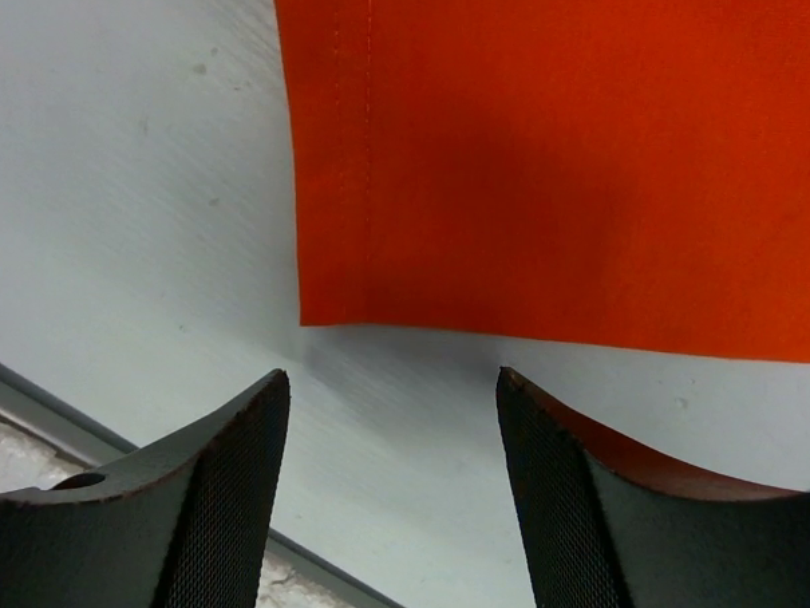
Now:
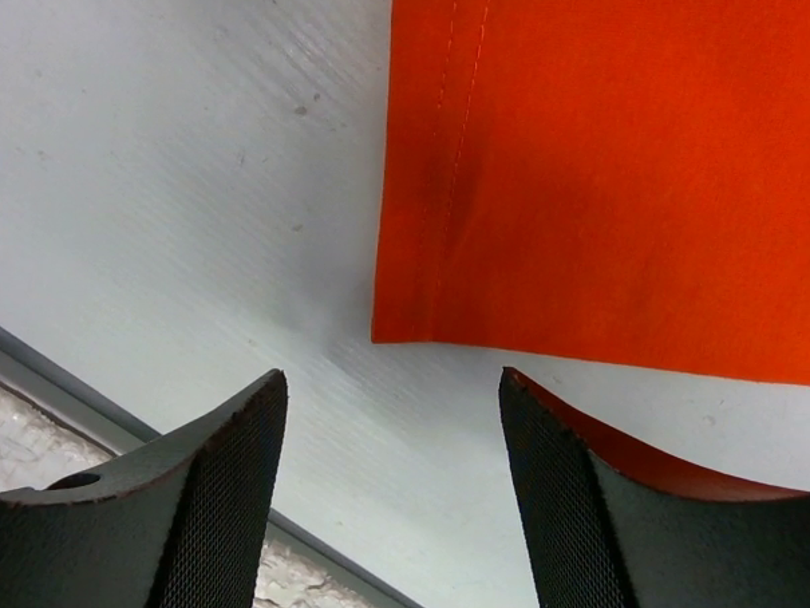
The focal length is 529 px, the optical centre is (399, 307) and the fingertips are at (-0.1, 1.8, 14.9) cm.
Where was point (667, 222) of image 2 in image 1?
[616, 181]
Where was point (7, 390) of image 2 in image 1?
out of view
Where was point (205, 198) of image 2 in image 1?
[113, 172]
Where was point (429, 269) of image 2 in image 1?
[353, 243]
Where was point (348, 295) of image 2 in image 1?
[274, 274]
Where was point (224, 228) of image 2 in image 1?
[137, 204]
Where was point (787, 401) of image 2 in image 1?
[765, 379]
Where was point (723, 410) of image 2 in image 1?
[695, 391]
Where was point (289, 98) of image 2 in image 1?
[185, 54]
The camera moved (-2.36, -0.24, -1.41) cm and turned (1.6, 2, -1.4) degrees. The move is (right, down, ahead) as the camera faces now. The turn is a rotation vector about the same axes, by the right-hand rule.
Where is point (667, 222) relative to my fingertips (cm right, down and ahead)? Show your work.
Same point in image 1: (616, 181)
Lens distortion: small
With the camera's turn undone = (616, 181) rotated by (-1.6, -2, 1.4) degrees = (596, 203)
Disparity in x = 596 - 667 = -71 px
Pixels from centre = 596 - 399 = 197 px
Depth = (focal length * move right - pixels from centre * move ahead) / disparity = (529 * (-2.36) - 197 * (-1.41)) / (-71) = (-1248.44 - (-277.77)) / (-71) = -970.67 / (-71) = 13.7 cm
Right of the camera = (x - centre x) * depth / focal length = (667 - 399) * 13.7 / 529 = 6.9 cm
Down from the camera = (y - centre y) * depth / focal length = (222 - 307) * 13.7 / 529 = -2.2 cm
From the fingertips = (right, down, depth) - fingertips = (6.9, -2.2, 13.7) - (-0.1, 1.8, 14.9) = (7.0, -4.0, -1.2) cm
If I closed now, would that point be between the fingertips? no
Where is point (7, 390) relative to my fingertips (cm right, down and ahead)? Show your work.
Same point in image 1: out of view, so can't triangulate
Depth ~ 18.8 cm
Right of the camera ~ -14.2 cm
Down from the camera ~ 3.0 cm
From the fingertips = (right, down, depth) - fingertips = (-14.2, 3.0, 18.8) - (-0.1, 1.8, 14.9) = (-14.1, 1.2, 3.9) cm
If I closed now, would that point be between the fingertips? no
